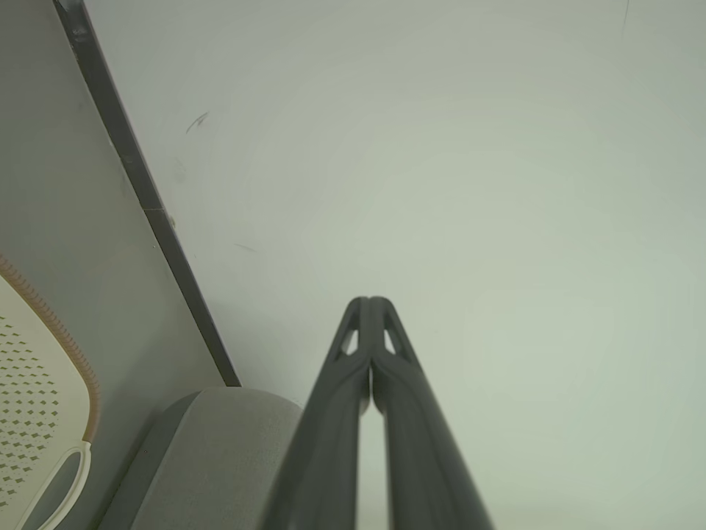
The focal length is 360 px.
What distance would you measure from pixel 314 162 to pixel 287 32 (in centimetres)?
14.9

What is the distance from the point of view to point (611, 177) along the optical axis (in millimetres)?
432

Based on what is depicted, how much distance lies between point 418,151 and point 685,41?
1.031 ft

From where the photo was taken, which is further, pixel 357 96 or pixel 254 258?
pixel 254 258

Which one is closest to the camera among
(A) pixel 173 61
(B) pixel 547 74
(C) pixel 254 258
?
(B) pixel 547 74

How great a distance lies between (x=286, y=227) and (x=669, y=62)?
512mm

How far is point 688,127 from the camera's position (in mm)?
394

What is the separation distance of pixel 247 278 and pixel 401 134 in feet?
1.097

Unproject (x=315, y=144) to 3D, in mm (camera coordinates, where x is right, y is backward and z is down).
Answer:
(-49, -475, -157)

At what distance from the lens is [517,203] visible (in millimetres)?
459

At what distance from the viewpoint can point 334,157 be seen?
479 mm

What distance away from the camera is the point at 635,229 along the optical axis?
0.456 metres

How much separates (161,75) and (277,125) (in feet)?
0.522

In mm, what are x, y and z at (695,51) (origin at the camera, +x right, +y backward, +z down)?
(379, -361, -238)

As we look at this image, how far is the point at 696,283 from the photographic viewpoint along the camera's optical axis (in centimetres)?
48.7

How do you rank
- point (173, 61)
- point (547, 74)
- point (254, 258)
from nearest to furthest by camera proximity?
point (547, 74) → point (173, 61) → point (254, 258)

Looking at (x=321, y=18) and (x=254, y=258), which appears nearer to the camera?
(x=321, y=18)

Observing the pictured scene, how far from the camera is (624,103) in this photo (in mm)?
395

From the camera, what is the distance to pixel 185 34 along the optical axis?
44.0cm

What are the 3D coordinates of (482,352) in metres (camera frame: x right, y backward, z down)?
(0.233, -0.622, 0.158)

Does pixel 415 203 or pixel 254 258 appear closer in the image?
pixel 415 203

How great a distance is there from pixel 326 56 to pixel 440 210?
23.6cm

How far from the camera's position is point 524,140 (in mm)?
427
